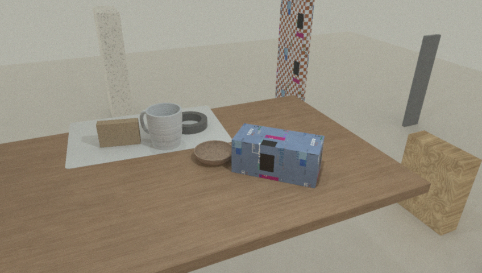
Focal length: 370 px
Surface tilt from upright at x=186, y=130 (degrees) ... 0
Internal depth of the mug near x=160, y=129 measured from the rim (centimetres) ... 9.8
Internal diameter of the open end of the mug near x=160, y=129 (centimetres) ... 8.4
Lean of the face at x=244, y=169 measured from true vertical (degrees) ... 0
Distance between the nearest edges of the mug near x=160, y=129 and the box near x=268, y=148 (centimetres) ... 16.9
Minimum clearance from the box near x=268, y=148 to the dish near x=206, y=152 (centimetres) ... 1.3
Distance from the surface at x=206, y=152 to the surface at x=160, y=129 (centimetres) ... 13.1
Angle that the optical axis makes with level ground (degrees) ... 28
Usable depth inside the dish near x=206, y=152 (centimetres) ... 1.9
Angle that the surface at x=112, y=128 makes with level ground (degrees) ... 90
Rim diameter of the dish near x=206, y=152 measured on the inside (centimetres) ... 9.7
